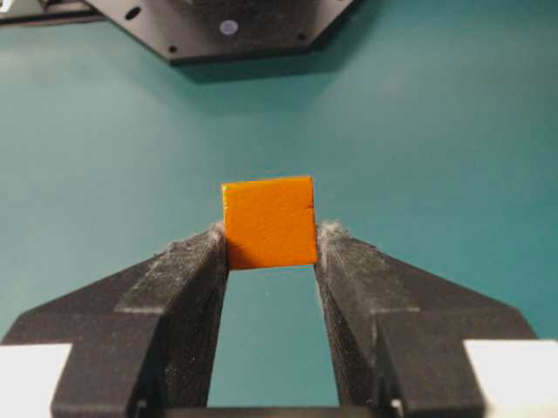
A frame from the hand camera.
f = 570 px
- depth gap the spot at <100, 48> vs the spot at <520, 226>: 6 cm
- depth gap the spot at <49, 203> vs the spot at <226, 374>: 4 cm
- the spot at <519, 293> camera depth: 28 cm
- viewer distance to the spot at <393, 230>: 30 cm
